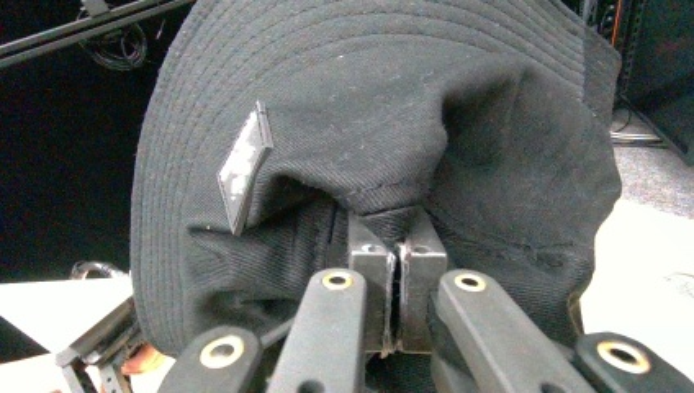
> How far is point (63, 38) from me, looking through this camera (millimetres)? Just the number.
819
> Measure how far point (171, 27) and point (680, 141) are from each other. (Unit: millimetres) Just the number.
1815
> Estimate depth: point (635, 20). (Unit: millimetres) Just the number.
1445
